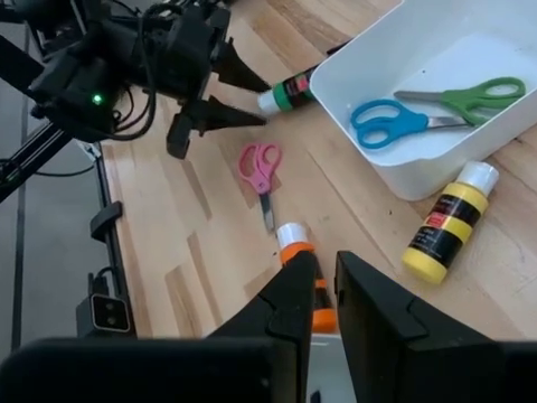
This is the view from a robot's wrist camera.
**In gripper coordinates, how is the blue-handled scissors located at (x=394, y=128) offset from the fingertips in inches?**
3.5in to the right, 0.0in up and 10.2in forward in the hand's frame.

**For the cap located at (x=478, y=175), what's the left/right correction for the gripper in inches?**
5.2in to the right or so.

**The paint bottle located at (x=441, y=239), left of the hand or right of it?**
The answer is right.

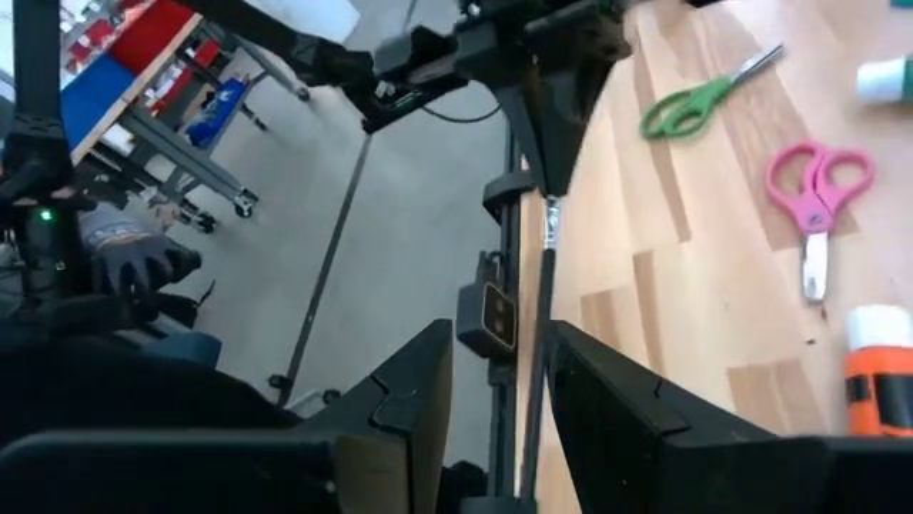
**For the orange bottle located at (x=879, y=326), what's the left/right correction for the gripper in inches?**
7.7in to the right or so.

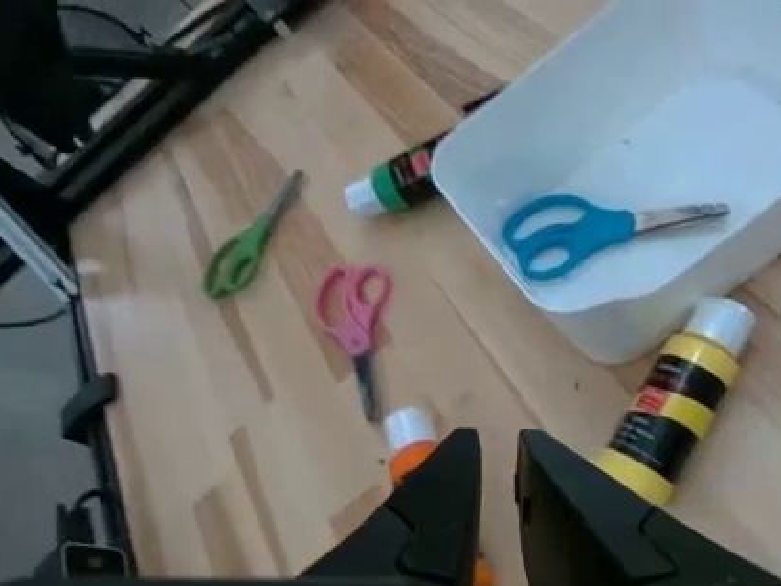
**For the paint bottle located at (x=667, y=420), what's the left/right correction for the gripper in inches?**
3.4in to the right or so.

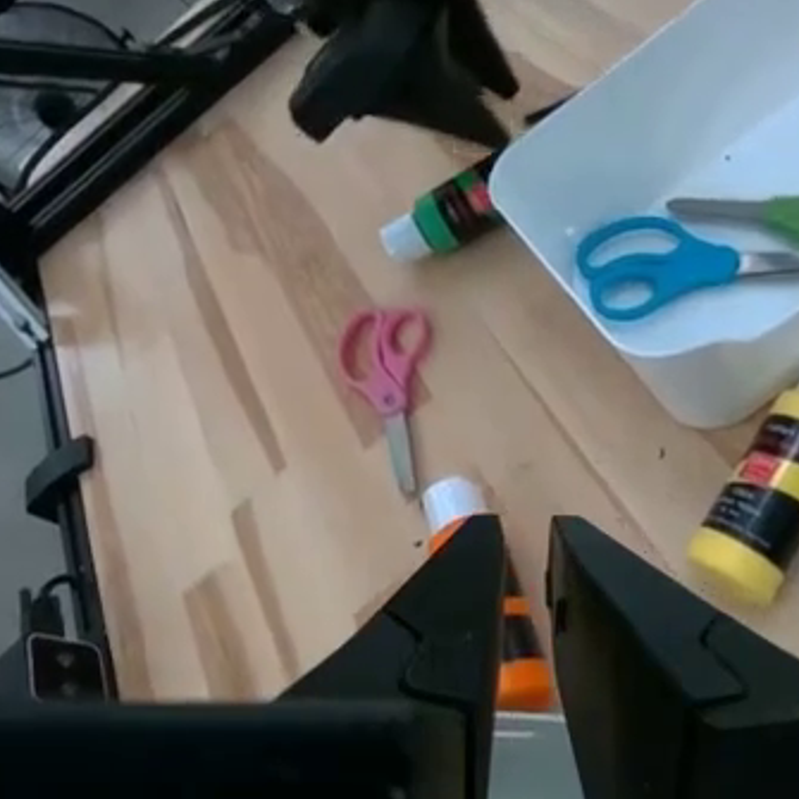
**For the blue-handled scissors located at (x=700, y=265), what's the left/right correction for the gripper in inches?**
3.9in to the right or so.

